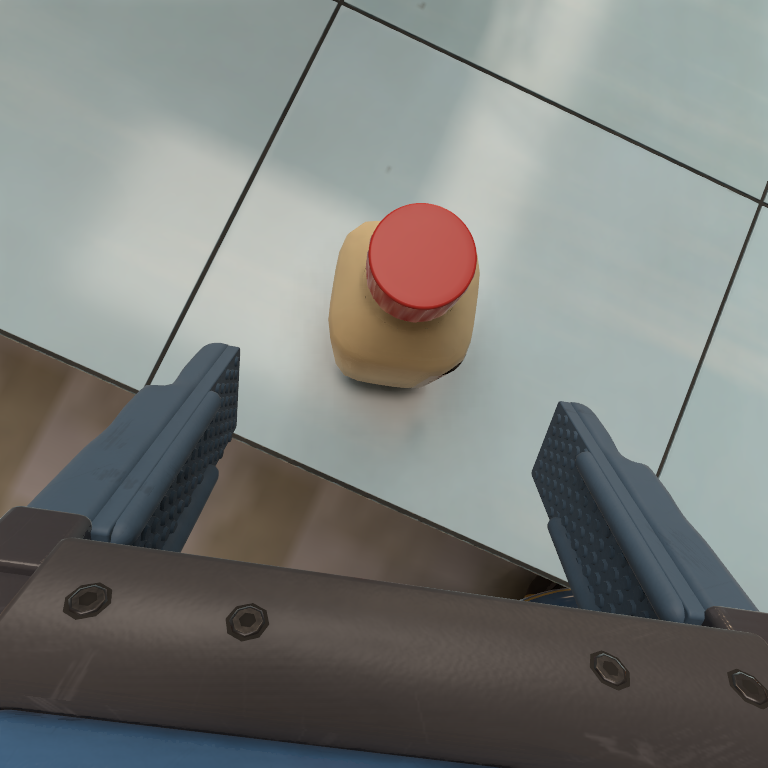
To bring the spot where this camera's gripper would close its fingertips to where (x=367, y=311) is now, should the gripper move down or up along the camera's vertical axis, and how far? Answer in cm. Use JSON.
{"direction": "up", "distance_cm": 3.9}

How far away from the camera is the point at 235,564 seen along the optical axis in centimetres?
6.4

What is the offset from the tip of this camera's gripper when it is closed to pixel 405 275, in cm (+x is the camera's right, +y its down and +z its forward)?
(0.4, -4.7, 2.1)

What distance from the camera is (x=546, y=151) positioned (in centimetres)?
34.7

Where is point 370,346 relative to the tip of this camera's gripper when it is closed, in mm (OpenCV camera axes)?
(-9, -25, 63)

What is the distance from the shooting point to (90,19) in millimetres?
333

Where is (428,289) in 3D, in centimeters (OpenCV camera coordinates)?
(1.6, -3.3, 17.4)

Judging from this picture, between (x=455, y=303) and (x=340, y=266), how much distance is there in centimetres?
6.0

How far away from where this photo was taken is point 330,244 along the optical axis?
1.087ft

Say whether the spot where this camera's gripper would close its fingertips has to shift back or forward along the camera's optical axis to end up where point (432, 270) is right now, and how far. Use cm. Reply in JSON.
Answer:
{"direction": "forward", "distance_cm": 2.1}

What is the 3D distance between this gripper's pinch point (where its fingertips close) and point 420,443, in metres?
0.175

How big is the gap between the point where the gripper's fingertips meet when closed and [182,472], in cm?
6.6

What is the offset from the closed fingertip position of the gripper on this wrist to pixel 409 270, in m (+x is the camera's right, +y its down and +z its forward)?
(0.006, -0.049, 0.021)

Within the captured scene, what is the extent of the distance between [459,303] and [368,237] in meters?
0.049

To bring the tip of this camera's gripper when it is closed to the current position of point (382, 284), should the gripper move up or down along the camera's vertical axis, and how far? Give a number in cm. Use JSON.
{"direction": "up", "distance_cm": 4.4}

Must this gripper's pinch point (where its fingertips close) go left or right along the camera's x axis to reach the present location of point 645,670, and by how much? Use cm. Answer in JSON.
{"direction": "right", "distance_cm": 2.8}

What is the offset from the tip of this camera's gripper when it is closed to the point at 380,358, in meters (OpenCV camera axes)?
(-0.005, -0.020, 0.067)

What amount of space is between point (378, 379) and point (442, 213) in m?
0.129

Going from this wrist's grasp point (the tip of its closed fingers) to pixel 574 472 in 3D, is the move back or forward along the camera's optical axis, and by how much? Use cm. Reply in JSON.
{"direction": "back", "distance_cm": 2.1}

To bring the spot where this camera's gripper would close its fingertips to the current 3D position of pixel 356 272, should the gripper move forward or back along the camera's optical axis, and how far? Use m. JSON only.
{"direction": "forward", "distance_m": 0.059}
